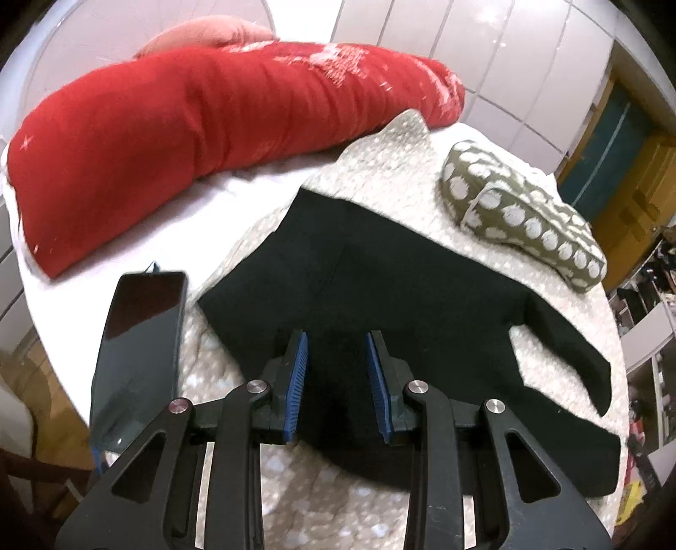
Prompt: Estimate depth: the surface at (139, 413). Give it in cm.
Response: 12.3

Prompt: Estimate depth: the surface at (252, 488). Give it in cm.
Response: 4.3

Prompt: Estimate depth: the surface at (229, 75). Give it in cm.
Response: 19.7

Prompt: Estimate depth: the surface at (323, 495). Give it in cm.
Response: 12.9

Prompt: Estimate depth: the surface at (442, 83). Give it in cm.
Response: 63.1

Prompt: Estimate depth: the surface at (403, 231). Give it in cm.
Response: 30.8

